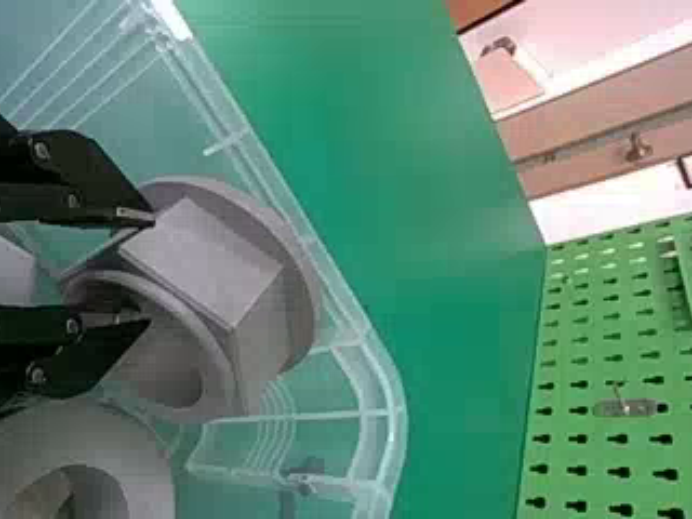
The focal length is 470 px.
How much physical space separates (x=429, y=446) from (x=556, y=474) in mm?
264

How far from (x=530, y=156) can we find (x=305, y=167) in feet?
5.553

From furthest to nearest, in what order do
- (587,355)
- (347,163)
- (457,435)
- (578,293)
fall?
(578,293)
(587,355)
(457,435)
(347,163)

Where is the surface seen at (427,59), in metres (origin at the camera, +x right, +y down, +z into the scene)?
(0.132, -0.327, 0.765)

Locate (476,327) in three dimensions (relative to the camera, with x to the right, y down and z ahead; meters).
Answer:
(0.185, 0.097, 0.663)

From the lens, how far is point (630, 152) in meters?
1.521

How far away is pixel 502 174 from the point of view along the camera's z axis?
0.944 meters

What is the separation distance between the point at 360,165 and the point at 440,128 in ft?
0.882

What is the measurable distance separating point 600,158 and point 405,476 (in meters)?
1.498

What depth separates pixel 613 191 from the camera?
1385 mm

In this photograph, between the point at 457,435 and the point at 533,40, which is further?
the point at 533,40

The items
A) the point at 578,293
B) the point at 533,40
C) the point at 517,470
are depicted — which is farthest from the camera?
the point at 533,40

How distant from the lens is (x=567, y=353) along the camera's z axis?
807mm

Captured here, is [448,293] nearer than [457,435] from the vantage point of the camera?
No

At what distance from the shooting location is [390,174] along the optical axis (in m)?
0.569

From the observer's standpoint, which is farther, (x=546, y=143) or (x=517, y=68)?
(x=517, y=68)

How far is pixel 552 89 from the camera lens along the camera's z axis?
6.946ft

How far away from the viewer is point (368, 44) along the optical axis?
2.009ft

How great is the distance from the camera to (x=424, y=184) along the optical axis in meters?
0.640

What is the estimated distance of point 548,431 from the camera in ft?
2.294

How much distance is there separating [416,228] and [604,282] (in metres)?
0.532

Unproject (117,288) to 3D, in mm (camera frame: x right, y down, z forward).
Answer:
(-84, 11, 170)

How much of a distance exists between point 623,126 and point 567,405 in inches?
54.76
